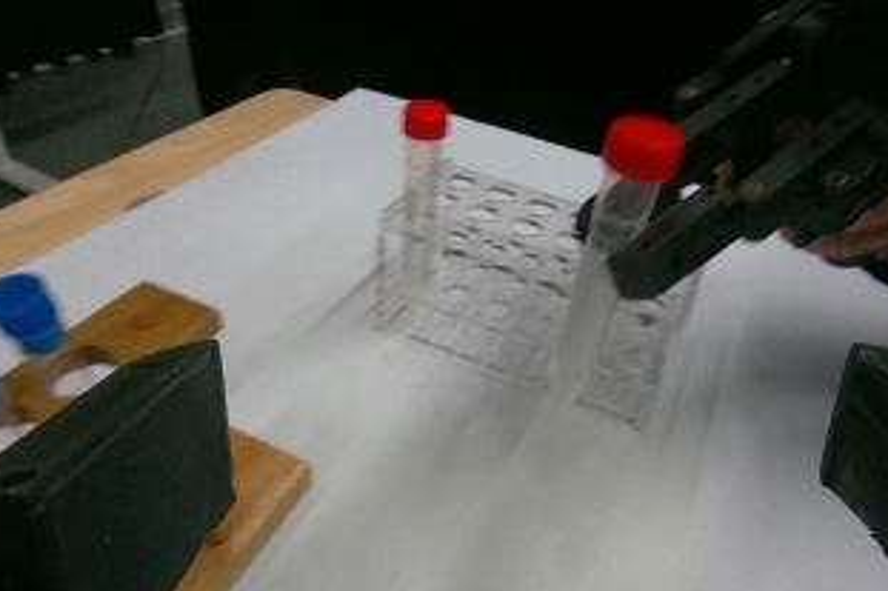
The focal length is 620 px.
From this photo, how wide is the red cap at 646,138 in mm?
21

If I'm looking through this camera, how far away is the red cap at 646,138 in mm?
172

